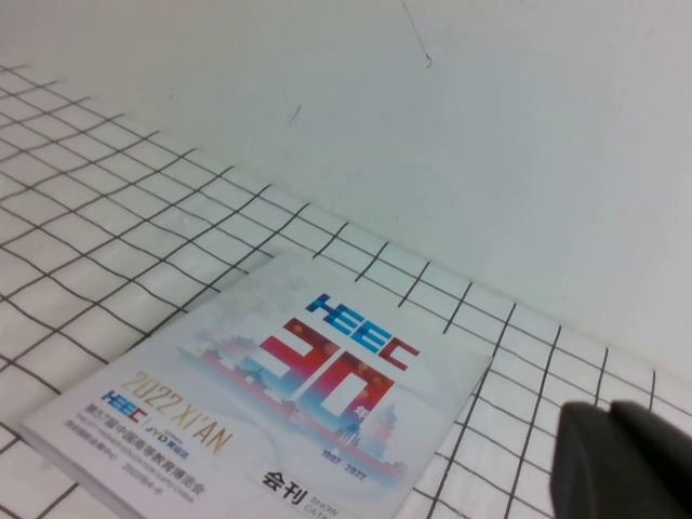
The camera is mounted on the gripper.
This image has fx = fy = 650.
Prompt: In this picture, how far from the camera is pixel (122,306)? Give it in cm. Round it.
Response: Approx. 52 centimetres

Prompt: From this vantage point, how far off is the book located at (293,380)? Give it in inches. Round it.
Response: Approx. 19 inches

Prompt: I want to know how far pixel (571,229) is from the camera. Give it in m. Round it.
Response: Approx. 0.62 metres

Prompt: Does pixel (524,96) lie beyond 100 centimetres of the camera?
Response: No

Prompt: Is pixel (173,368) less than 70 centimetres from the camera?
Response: Yes

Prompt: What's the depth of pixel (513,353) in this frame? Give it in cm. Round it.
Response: Approx. 61 centimetres

